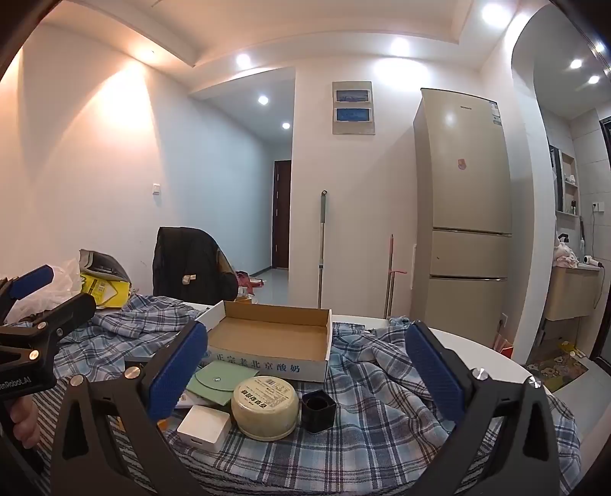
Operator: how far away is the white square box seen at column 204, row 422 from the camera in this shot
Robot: 7.2in
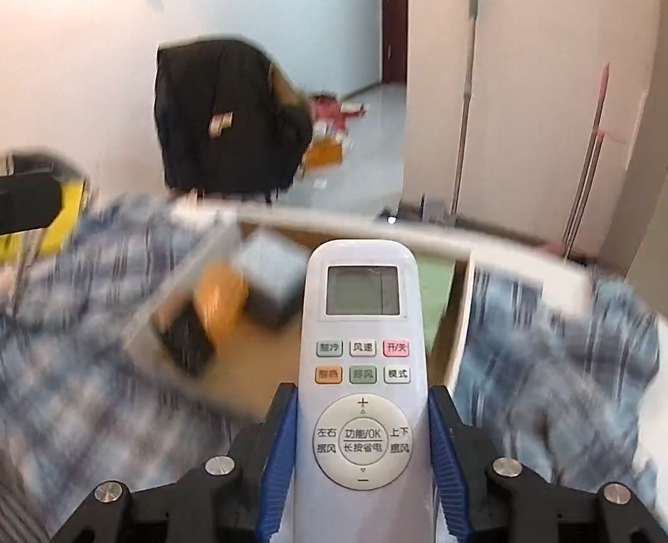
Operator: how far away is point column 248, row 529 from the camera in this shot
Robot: 2.4in
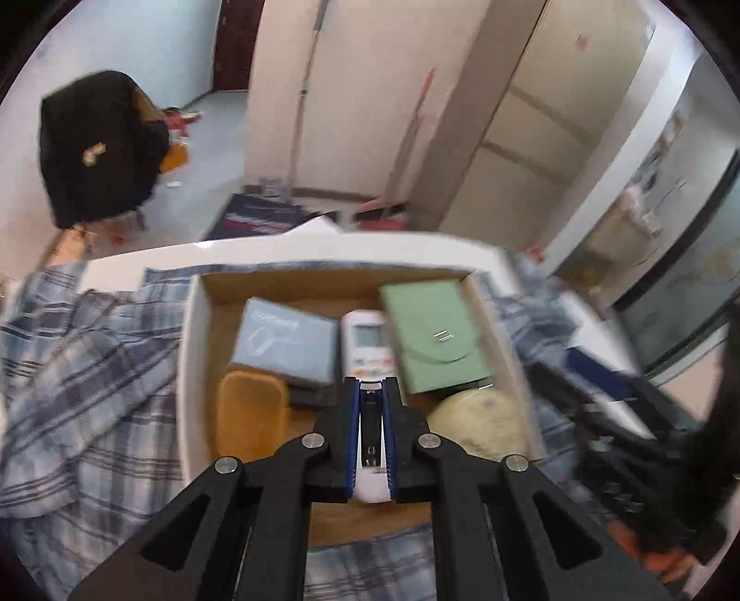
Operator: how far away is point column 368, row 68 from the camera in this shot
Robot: 36.1in
